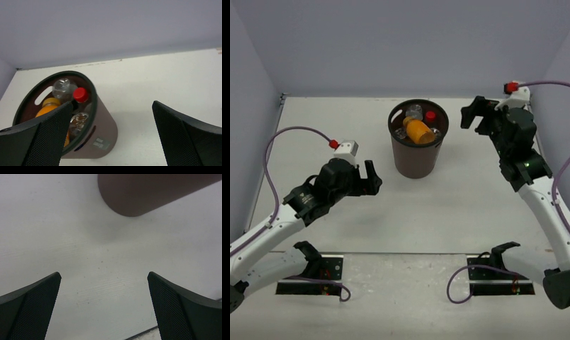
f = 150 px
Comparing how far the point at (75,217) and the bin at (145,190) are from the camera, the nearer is the bin at (145,190).
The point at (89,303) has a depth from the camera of 12.2 in.
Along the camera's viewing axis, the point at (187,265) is 16.3 in out.
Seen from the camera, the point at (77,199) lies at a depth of 12.2 in.
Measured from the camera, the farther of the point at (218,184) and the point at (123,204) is the point at (218,184).
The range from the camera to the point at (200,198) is 17.6 in.
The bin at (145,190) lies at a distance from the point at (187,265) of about 10.9 in.
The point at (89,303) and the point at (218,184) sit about 21.6 in from each other.
